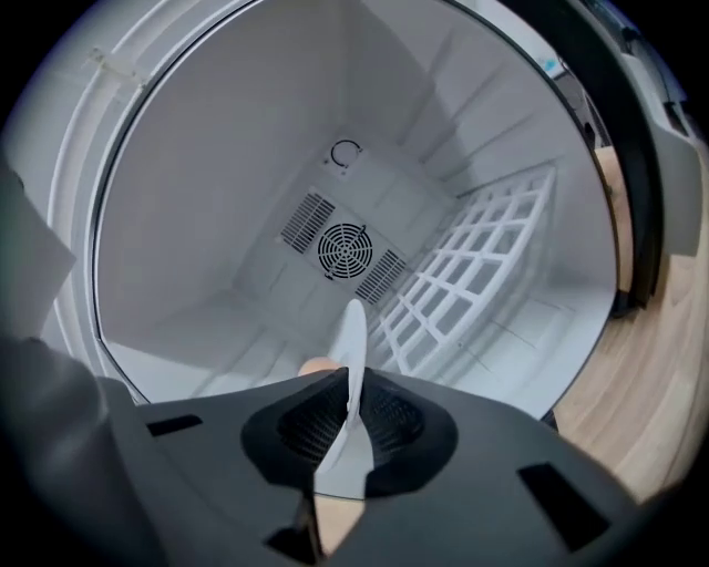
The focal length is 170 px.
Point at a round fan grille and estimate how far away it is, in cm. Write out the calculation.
Pixel: (346, 245)
Opposite edges: (345, 224), (345, 278)
Span in the image = 278 − 224 = 54 px
Physical span ≈ 8.2 cm
Distance = focal length × physical span / span in the image = 170 × 8.2 / 54 = 25.8 cm
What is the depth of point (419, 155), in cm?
18.6
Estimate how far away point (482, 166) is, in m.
0.133
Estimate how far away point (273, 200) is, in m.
0.220
